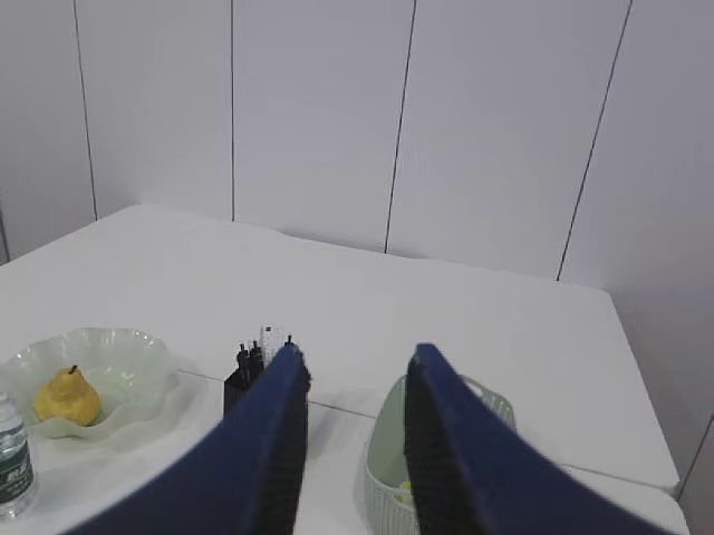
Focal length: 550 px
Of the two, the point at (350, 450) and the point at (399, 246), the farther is the point at (399, 246).
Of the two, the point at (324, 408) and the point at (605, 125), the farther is the point at (605, 125).
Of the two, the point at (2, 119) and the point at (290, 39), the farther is the point at (2, 119).
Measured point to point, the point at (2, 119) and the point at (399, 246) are 1.156 m apart.
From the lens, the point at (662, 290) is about 1.152 m away.
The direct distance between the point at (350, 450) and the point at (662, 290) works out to 0.797 m.
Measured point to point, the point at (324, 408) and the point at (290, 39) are 0.801 m apart.
